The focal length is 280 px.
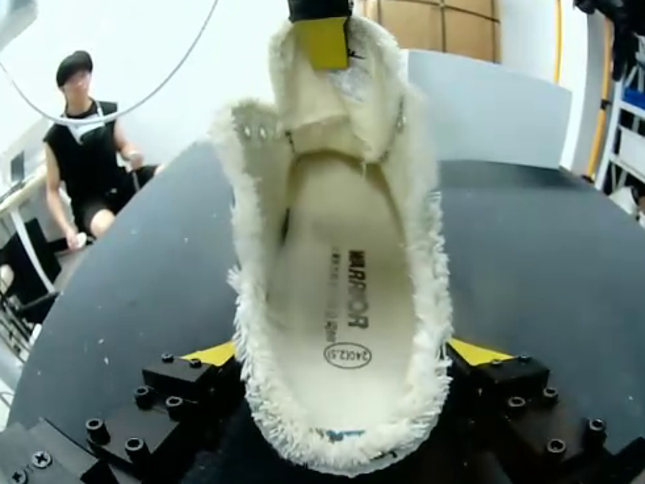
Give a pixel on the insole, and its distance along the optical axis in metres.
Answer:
[338, 295], 0.119 metres

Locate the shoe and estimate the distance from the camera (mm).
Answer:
[336,263], 133 mm

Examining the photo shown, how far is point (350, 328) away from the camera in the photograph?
0.105m

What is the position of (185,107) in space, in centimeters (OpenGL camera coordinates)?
(-79.9, 76.4, -132.9)

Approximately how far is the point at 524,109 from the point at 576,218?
0.178 m

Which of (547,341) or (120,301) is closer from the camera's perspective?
(547,341)

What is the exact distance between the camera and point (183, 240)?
212mm

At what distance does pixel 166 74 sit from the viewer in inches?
47.14

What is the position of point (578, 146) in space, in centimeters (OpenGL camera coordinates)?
(178.7, 69.6, -125.4)

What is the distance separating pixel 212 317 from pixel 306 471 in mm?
96

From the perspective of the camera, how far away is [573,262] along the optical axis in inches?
5.98

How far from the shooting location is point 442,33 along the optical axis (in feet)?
3.402

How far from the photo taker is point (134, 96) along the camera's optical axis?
4.056 feet

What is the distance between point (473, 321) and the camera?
0.128 m

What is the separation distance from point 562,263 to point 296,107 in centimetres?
21.9

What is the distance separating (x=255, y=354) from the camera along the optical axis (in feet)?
0.237

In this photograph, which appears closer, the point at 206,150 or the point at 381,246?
the point at 381,246

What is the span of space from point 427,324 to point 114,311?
19.1 cm

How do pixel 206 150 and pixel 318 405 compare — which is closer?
pixel 318 405
